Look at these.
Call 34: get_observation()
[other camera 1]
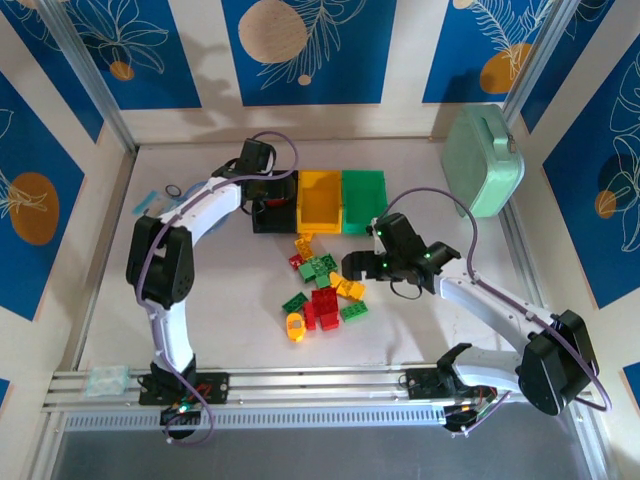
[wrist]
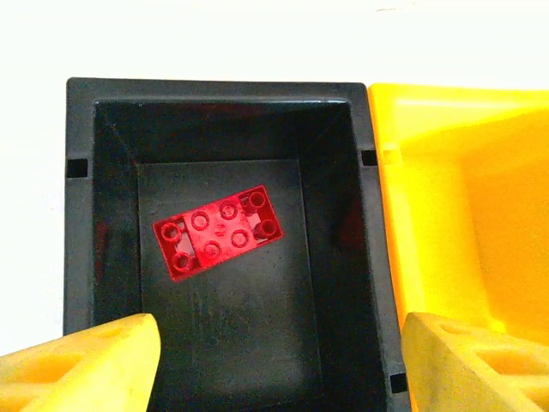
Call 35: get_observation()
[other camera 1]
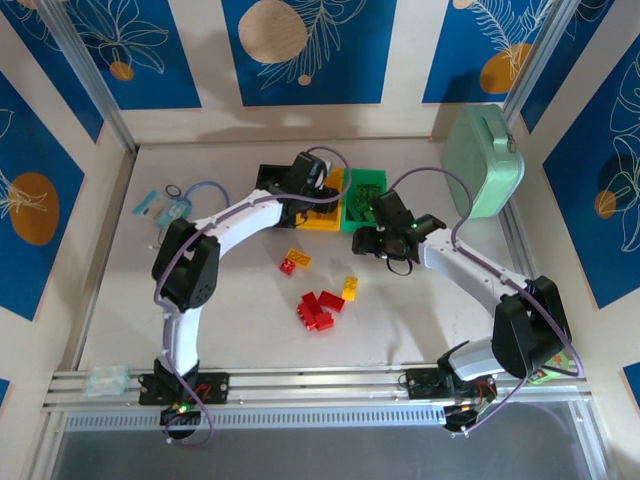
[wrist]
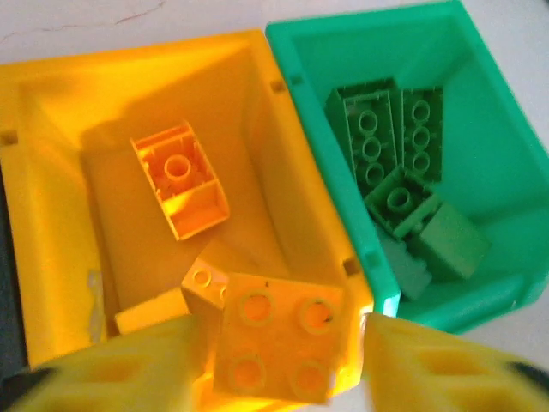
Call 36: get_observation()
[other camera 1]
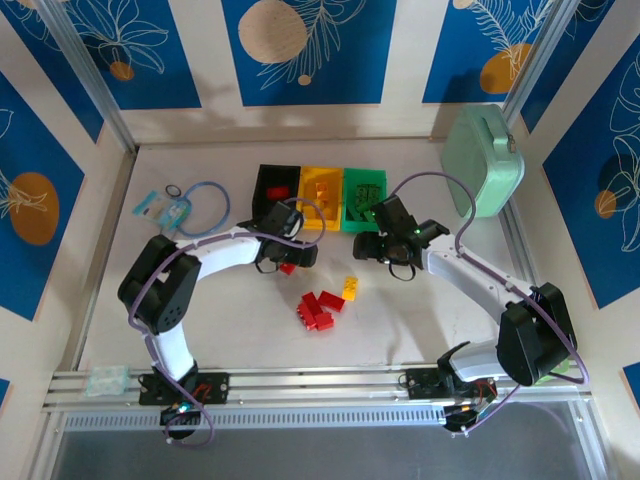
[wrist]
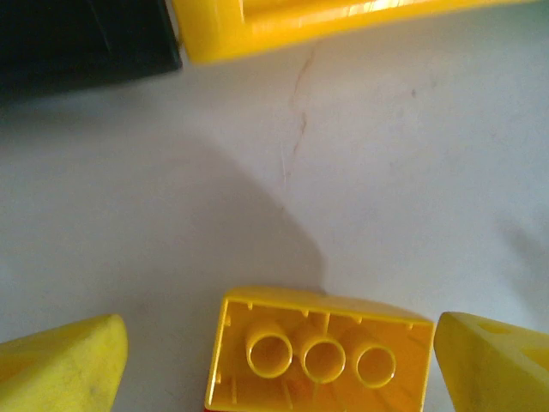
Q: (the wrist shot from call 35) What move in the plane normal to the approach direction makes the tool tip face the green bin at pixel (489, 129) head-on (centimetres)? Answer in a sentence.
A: 11.8 cm right and 2.9 cm up should do it.
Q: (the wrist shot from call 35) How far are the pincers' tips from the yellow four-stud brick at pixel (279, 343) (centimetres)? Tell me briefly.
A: Close to 1.2 cm.
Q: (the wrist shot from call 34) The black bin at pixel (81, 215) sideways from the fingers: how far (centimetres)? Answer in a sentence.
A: That's 6.8 cm left.
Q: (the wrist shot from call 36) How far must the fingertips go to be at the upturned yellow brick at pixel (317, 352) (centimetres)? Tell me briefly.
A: 1.2 cm.
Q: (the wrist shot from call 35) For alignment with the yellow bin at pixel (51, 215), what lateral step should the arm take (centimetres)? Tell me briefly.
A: Just about 9.0 cm left.
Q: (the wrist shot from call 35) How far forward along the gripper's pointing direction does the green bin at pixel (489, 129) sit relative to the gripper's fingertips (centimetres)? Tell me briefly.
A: Around 11.9 cm forward.
